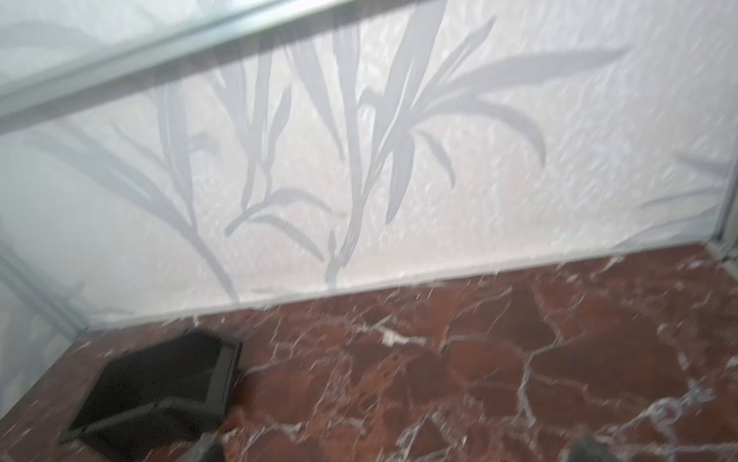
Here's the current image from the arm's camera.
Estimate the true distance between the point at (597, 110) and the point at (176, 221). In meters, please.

0.651 m.

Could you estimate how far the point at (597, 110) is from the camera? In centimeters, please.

42.4 cm.

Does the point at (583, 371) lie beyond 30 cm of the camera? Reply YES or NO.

YES.

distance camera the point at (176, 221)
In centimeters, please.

61.4 cm.

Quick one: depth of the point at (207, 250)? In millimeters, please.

639 mm.

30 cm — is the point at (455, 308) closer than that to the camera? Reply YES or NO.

NO.

